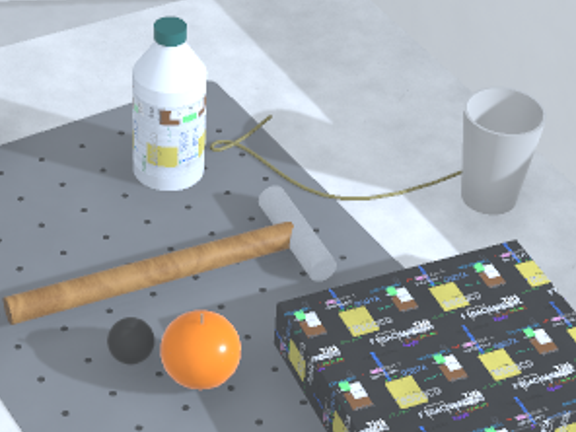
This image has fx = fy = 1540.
Work out how far the bottle at (168, 109) is from the surface at (236, 220). Use feet.
roughly 0.4 ft

Looking at this photo, is the surface at (166, 357) or the surface at (503, 178) farther from where the picture was taken?
It would be the surface at (503, 178).

How much distance separates the camera from the bottle at (168, 109)? Use feet.
It's about 4.6 ft away.

From the surface at (316, 327), how far is the surface at (559, 380)? Use feet.
0.7 ft

